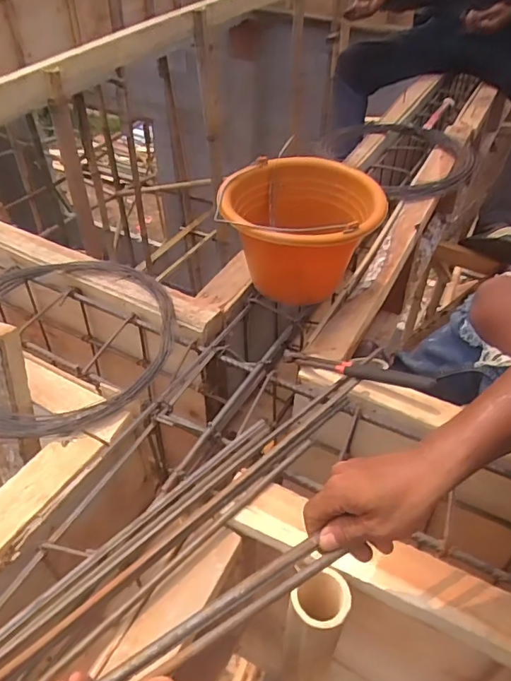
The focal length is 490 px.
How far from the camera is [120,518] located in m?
0.782

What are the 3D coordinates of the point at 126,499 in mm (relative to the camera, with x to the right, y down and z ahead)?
(-207, 255, 782)

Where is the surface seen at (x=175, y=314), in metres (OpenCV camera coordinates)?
(-0.128, -0.041, 0.789)

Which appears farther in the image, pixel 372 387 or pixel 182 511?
pixel 372 387

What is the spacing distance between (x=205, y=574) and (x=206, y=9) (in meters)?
2.134

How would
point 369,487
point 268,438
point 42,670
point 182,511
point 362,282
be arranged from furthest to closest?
point 362,282
point 268,438
point 182,511
point 42,670
point 369,487

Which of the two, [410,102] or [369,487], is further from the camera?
[410,102]

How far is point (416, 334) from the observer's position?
163.0 cm

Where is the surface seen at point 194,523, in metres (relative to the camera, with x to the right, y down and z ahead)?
(-0.069, 0.205, 0.542)

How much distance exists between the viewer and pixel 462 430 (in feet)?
1.199

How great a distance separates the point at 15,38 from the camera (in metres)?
2.084

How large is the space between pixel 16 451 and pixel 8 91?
1191 millimetres

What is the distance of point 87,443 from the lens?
0.629 m

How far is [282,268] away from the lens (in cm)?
73.8

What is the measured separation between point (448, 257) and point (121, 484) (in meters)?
1.186

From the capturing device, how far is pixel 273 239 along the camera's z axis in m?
0.685

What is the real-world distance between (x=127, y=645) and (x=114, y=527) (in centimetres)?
31.8

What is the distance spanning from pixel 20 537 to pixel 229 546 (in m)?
0.234

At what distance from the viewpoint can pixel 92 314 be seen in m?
0.860

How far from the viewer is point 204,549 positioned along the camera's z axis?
535 millimetres

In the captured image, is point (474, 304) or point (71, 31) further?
point (71, 31)

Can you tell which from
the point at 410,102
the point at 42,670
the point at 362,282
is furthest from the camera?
the point at 410,102

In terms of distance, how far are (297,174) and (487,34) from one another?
92.8 centimetres
